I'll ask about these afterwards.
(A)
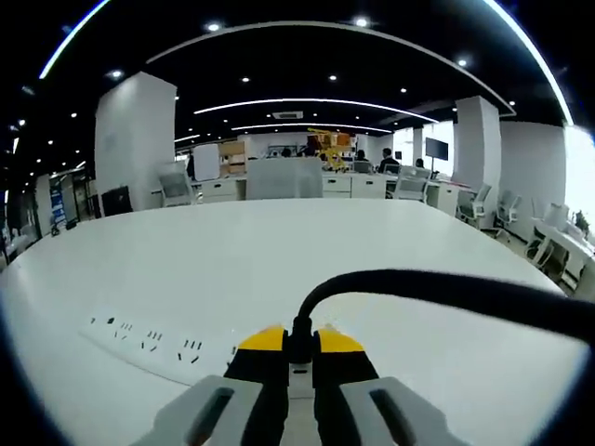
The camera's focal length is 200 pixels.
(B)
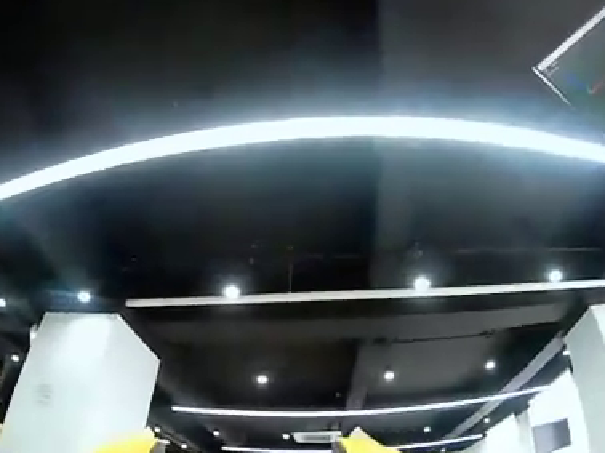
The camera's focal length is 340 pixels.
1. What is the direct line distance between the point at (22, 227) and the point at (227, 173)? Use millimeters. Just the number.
2207
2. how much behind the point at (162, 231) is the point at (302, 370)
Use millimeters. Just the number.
1502
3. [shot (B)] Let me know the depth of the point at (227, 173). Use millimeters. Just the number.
2558
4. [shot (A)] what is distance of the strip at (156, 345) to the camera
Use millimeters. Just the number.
119
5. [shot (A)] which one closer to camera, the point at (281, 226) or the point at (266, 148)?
point at (281, 226)
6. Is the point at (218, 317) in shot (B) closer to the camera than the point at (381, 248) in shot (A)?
nope
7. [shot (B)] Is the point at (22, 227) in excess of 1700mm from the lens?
yep
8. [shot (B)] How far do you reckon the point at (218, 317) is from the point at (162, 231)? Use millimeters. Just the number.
1237
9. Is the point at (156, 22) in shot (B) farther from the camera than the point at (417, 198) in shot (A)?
nope
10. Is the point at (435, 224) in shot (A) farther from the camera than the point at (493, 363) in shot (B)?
nope
